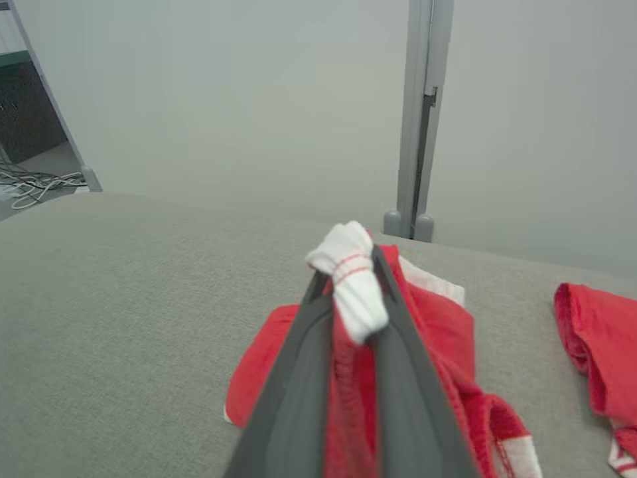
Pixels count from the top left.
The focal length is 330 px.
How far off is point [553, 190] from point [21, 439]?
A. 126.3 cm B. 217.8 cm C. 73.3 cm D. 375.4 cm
C.
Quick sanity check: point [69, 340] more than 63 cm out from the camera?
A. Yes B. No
B.
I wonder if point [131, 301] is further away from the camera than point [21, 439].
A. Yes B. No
A.
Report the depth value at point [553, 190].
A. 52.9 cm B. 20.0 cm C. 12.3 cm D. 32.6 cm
A.
